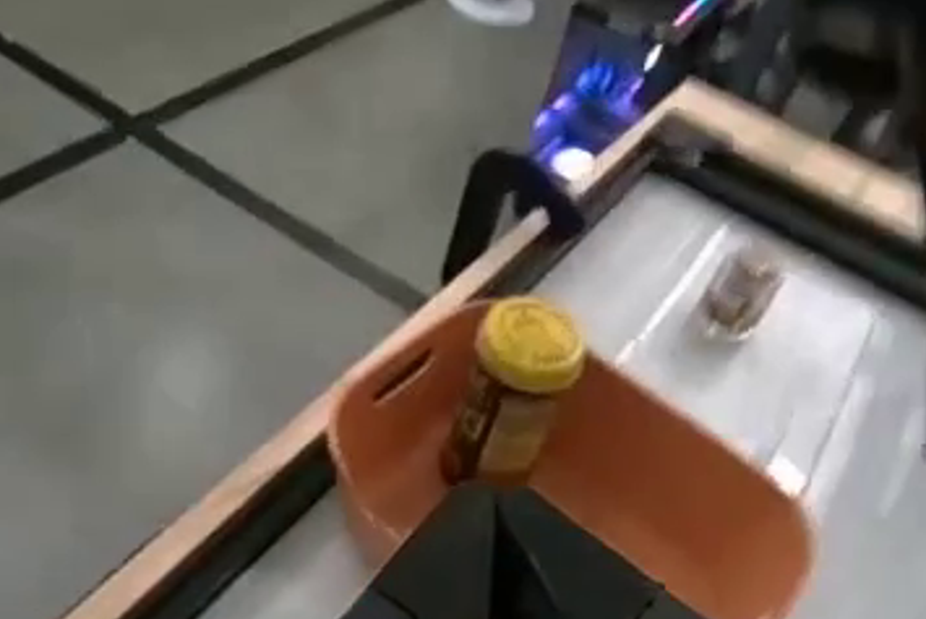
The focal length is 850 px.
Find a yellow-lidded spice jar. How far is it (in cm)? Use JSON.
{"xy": [528, 346], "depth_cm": 38.0}
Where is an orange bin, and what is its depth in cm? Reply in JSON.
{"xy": [637, 474], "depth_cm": 42.5}
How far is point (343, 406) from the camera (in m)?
0.383
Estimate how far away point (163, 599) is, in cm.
38.2
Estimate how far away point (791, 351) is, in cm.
58.2
